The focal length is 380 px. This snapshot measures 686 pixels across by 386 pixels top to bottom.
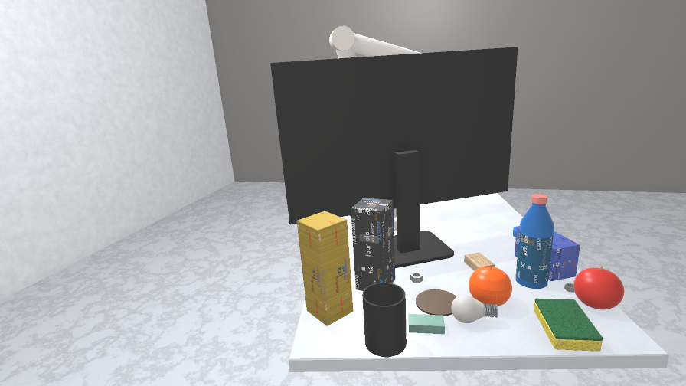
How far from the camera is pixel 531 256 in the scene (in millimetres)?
813

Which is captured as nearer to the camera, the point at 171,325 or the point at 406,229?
the point at 406,229

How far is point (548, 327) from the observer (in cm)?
68.1

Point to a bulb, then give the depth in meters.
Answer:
(472, 309), 0.712 meters

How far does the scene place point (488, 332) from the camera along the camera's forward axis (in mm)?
710

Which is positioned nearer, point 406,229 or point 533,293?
point 533,293

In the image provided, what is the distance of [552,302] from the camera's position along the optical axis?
735 millimetres

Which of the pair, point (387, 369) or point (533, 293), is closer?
point (387, 369)

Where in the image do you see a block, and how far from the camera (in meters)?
(477, 260), 0.923 meters

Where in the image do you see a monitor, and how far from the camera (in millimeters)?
(396, 135), 940 millimeters

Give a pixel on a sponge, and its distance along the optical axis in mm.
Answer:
[567,325], 671 mm

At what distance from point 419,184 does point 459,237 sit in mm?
250

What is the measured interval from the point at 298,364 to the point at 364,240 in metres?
0.28

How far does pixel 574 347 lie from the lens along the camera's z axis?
64.7 cm

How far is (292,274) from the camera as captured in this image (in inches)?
101.99

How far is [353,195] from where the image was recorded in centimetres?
95.9

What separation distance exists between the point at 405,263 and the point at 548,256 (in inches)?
12.68

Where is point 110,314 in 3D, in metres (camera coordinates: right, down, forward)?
(-1.406, 0.734, 2.284)

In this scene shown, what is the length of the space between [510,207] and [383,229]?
2.284 feet

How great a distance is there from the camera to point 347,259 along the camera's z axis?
0.76 meters

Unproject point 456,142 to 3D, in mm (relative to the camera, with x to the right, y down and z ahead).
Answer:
(297, -133, 985)
